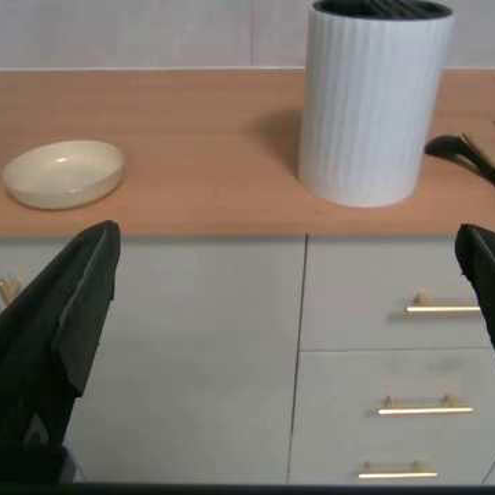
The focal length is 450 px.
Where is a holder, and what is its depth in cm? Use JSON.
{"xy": [376, 101], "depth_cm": 42.1}
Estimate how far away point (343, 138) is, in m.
0.45
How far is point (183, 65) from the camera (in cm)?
92.3
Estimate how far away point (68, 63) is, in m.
0.93
